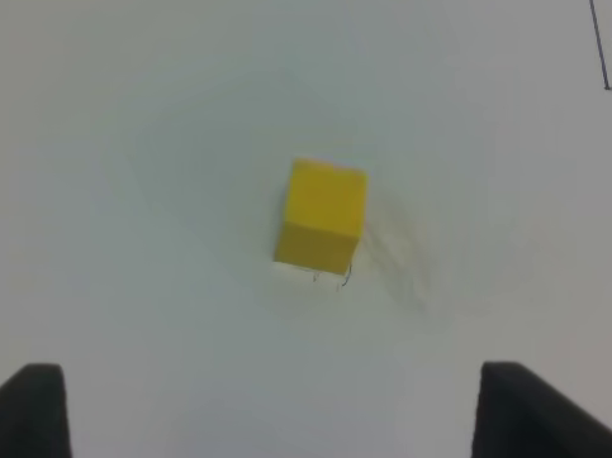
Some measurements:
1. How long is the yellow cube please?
Approximately 5.4 cm
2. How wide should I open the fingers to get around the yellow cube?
Approximately 3.7 cm
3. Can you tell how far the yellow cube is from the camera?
Approximately 36.5 cm
